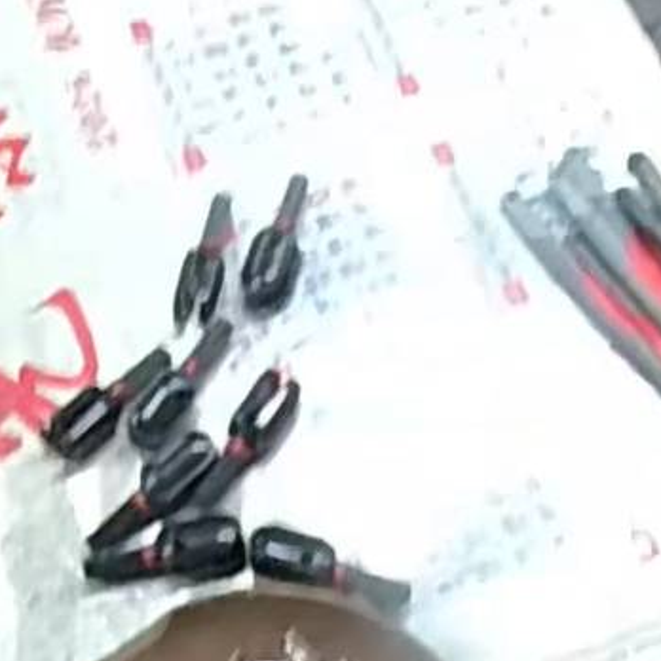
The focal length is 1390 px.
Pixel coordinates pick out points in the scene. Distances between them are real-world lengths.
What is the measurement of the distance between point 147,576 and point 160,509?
0.019 metres

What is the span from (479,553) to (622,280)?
0.296ft

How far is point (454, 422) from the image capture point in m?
0.387

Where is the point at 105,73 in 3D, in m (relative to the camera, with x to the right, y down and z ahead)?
(-0.072, -0.083, 0.448)

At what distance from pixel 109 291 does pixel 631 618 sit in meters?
0.174

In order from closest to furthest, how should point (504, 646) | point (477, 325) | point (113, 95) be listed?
point (504, 646) → point (477, 325) → point (113, 95)

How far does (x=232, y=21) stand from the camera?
454 millimetres

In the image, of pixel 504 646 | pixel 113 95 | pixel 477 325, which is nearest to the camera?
pixel 504 646

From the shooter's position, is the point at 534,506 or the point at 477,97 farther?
the point at 477,97

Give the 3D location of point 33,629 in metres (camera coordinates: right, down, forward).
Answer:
(-0.078, 0.079, 0.364)

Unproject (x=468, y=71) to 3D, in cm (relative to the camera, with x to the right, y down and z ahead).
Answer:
(4.3, -8.2, 44.2)

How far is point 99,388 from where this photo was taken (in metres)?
0.389

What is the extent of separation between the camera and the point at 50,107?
442 millimetres

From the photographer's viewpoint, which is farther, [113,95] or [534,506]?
[113,95]

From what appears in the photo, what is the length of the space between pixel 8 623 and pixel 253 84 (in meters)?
0.185

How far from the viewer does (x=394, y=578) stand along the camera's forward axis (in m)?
0.364

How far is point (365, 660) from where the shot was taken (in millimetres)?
347

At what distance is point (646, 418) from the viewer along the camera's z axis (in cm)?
38.2

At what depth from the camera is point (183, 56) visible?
45.0cm

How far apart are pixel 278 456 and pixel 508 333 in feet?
0.247

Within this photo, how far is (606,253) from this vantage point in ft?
1.318

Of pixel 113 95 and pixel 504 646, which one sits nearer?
pixel 504 646

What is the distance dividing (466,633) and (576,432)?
2.54 inches
